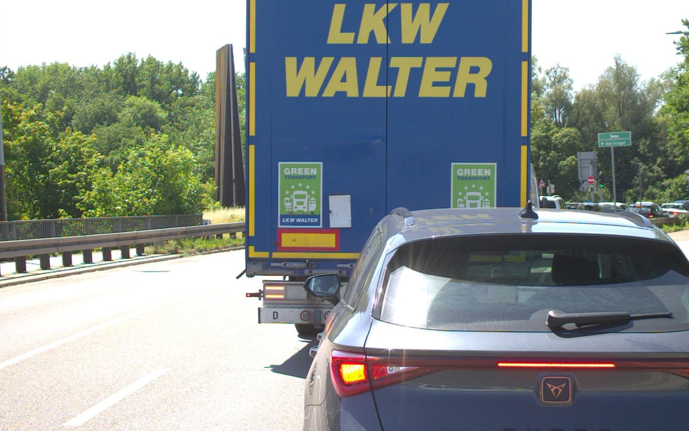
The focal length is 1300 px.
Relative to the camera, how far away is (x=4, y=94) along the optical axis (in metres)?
35.8

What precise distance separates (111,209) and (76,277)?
1881 centimetres

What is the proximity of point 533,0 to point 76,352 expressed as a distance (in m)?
5.61

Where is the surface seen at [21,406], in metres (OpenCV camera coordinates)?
(-2.34, 1.38, 9.42)

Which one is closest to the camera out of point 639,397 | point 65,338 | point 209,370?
point 639,397

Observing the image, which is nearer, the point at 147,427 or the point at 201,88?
the point at 147,427

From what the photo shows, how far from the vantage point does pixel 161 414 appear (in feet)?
29.9

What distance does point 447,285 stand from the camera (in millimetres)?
4525

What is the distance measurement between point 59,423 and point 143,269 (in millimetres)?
19399

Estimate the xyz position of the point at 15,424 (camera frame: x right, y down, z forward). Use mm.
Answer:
(-2235, 1411, 8805)

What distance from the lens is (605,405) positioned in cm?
420

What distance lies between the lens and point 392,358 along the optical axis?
4256 mm

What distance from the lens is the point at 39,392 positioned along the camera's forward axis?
10215 mm

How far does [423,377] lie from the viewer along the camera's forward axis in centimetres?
423

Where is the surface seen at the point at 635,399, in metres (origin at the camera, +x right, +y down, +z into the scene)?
(0.93, 0.59, 4.16)

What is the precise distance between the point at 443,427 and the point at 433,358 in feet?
0.73

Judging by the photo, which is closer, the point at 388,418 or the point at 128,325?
the point at 388,418

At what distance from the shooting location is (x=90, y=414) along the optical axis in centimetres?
914

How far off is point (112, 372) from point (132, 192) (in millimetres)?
32257

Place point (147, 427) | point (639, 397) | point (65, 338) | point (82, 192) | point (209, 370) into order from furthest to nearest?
point (82, 192) > point (65, 338) > point (209, 370) > point (147, 427) > point (639, 397)

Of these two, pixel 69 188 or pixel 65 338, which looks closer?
pixel 65 338

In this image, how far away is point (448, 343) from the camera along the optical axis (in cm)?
436

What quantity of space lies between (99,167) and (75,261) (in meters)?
16.3
